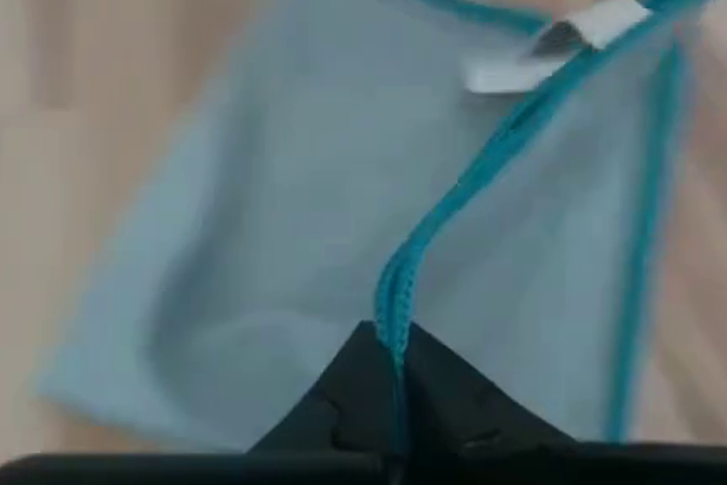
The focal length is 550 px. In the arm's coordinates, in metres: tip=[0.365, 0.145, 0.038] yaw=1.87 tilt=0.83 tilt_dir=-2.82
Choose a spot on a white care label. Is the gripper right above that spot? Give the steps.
White care label: pixel (512, 73)
Going straight down, the gripper lands at: (366, 398)
Error right in the picture ≈ 0.058 m
Error up in the picture ≈ 0.119 m
Picture right, in the arm's axes = (cos(yaw), sin(yaw)) = (cos(1.87), sin(1.87)) = (-0.295, 0.956)
Picture up, in the arm's axes = (-sin(yaw), cos(yaw)) = (-0.956, -0.295)
Move = error right × picture right + error up × picture up = 0.058 × (-0.295, 0.956) + 0.119 × (-0.956, -0.295) = (-0.131, 0.020) m
Goal = tip + move = (0.365, 0.145) + (-0.131, 0.020) = (0.234, 0.165) m
Distance to move = √((-0.131)² + 0.020²) = 0.133 m
Lined up (within 0.02 m)? 0.133 ≥ 0.02, so no
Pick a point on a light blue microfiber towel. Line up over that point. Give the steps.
Light blue microfiber towel: pixel (335, 133)
Going straight down, the gripper lands at: (366, 398)
Error right in the picture ≈ -0.008 m
Error up in the picture ≈ 0.096 m
Picture right, in the arm's axes = (cos(yaw), sin(yaw)) = (cos(1.87), sin(1.87)) = (-0.295, 0.956)
Picture up, in the arm's axes = (-sin(yaw), cos(yaw)) = (-0.956, -0.295)
Move = error right × picture right + error up × picture up = -0.008 × (-0.295, 0.956) + 0.096 × (-0.956, -0.295) = (-0.089, -0.036) m
Goal = tip + move = (0.365, 0.145) + (-0.089, -0.036) = (0.276, 0.109) m
Distance to move = √((-0.089)² + (-0.036)²) = 0.096 m
Lined up before the move (within 0.02 m)? 0.096 ≥ 0.02, so no
